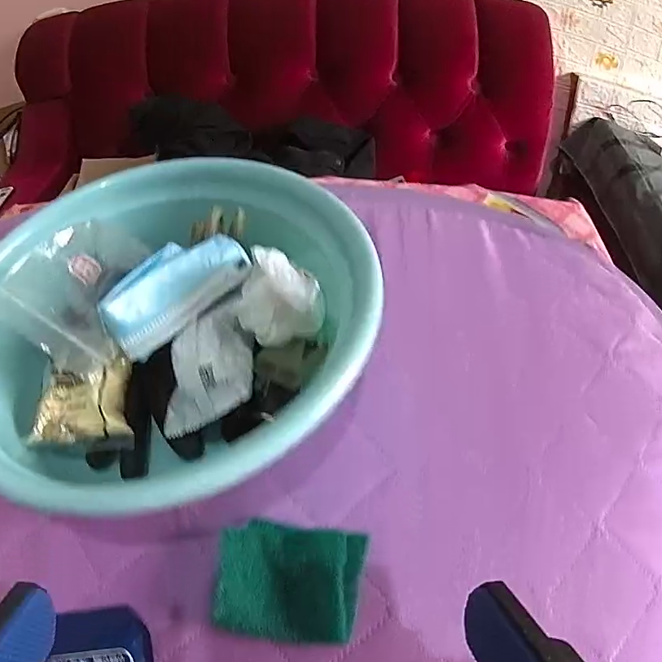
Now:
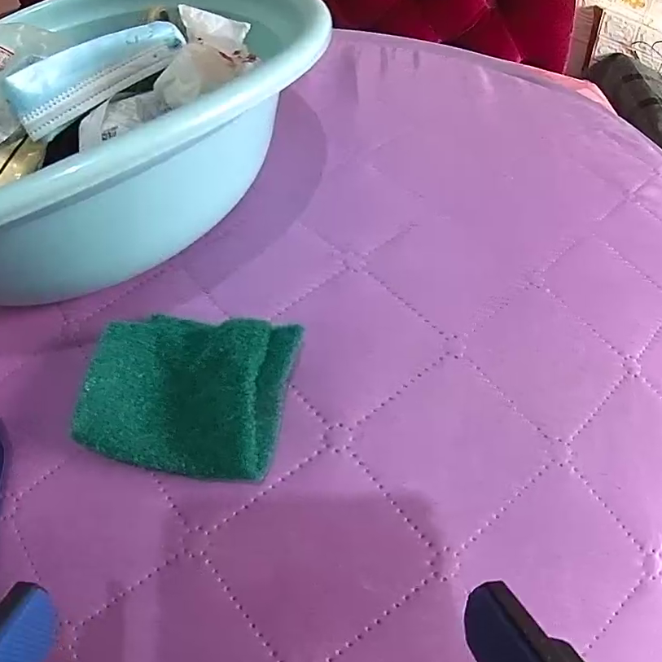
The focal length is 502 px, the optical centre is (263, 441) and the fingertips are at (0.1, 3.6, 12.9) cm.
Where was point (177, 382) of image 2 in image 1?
[283, 579]
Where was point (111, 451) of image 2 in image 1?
[243, 630]
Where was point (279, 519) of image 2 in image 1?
out of view
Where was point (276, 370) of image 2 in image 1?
[354, 568]
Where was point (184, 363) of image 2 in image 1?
[287, 566]
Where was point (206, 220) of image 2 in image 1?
[291, 446]
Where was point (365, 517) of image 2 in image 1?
[415, 658]
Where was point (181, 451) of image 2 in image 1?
[292, 627]
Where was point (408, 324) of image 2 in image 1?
[438, 521]
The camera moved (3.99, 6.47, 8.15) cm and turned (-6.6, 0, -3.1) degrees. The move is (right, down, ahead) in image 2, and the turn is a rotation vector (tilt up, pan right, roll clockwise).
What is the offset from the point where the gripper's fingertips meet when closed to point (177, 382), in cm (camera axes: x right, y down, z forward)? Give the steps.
Match in image 1: (283, 579)
Lens distortion: small
Without the rotation = (283, 579) rotated by (6.6, 0, 3.1) degrees = (277, 519)
Disparity in y = 519 - 382 = 137 px
Pixels from centre = 519 - 441 = 78 px
Depth = (focal length × move down - pixels from centre × move ahead) / disparity = (502 × 6.47 - 78 × 8.15) / 137 = (3247.94 - 635.7) / 137 = 2612.24 / 137 = 19.1 cm
Right of the camera = (x - centre x) × depth / focal length = (177 - 263) × 19.1 / 502 = -3.3 cm
Down from the camera = (y - centre y) × depth / focal length = (382 - 441) × 19.1 / 502 = -2.2 cm
Offset = (right, down, depth) - fingertips = (-3.3, -2.2, 19.1) - (0.1, 3.6, 12.9) = (-3.4, -5.8, 6.2) cm
Between the fingers? no
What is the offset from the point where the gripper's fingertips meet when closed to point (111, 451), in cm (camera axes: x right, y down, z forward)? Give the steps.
Match in image 1: (243, 630)
Lens distortion: small
Without the rotation = (243, 630) rotated by (6.6, 0, 3.1) degrees = (235, 565)
Disparity in x = 235 - 111 = 124 px
Pixels from centre = 235 - 263 = -28 px
Depth = (focal length × move right - pixels from centre × move ahead) / disparity = (502 × 3.99 - (-28) × 8.15) / 124 = (2002.98 - (-228.2)) / 124 = 2231.18 / 124 = 18.0 cm
Right of the camera ≈ -5.6 cm
Down from the camera ≈ 0.4 cm
Offset = (right, down, depth) - fingertips = (-5.6, 0.4, 18.0) - (0.1, 3.6, 12.9) = (-5.7, -3.2, 5.1) cm
Between the fingers? no
